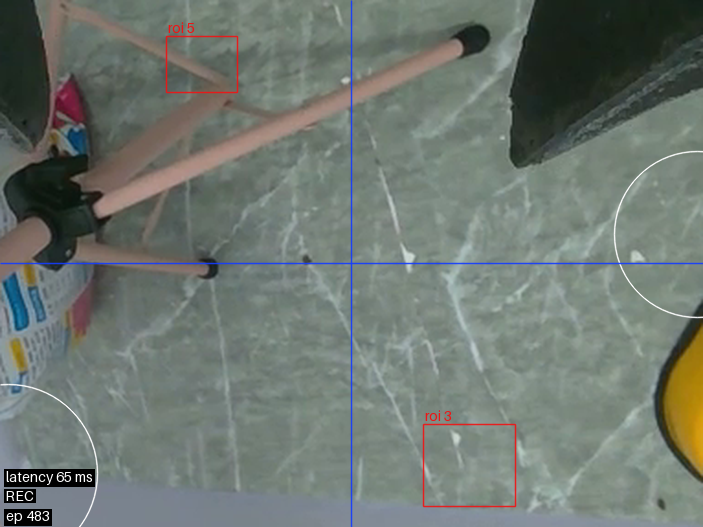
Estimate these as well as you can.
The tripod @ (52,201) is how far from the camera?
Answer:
42.6 cm
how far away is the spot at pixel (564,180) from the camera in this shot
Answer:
61.7 cm
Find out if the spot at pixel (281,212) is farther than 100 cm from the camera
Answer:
no
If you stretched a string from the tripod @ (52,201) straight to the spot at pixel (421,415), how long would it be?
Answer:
45.7 cm
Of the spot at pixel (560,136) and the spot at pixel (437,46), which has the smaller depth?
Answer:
the spot at pixel (560,136)
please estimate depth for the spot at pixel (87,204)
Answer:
42.4 cm
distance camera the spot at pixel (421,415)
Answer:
77.6 cm
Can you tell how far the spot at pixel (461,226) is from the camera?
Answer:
66.1 cm
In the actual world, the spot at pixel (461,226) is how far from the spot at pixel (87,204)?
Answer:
33.3 cm
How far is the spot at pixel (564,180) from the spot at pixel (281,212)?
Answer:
24.0 cm
